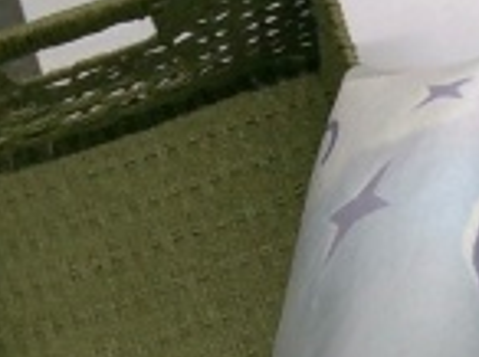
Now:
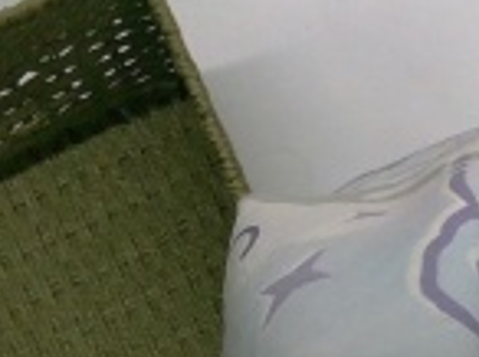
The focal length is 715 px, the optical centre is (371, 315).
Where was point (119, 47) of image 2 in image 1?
[267, 17]
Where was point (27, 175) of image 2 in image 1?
[161, 128]
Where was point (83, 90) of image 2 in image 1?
[227, 54]
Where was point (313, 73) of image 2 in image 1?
[431, 60]
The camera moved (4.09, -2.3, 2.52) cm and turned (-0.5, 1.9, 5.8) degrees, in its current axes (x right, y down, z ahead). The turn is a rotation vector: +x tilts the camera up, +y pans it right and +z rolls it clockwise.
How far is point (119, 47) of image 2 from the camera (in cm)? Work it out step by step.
Match in image 1: (267, 17)
Lens distortion: small
With the camera's turn undone = (267, 17) rotated by (0.5, -1.9, -5.8) degrees = (212, 21)
Shift in x = 212 - 119 = 93 px
Pixels from centre = 212 - 371 = -159 px
Depth = (focal length * move right - pixels from centre * move ahead) / shift = (715 * 4.09 - (-159) * 2.52) / 93 = (2924.35 - (-400.68)) / 93 = 3325.03 / 93 = 35.8 cm
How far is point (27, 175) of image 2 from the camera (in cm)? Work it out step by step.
Match in image 1: (161, 128)
Lens distortion: small
With the camera's turn undone = (161, 128) rotated by (0.5, -1.9, -5.8) degrees = (116, 143)
Shift in x = 116 - 27 = 89 px
Pixels from centre = 116 - 371 = -255 px
Depth = (focal length * move right - pixels from centre * move ahead) / shift = (715 * 4.09 - (-255) * 2.52) / 89 = (2924.35 - (-642.6)) / 89 = 3566.95 / 89 = 40.1 cm
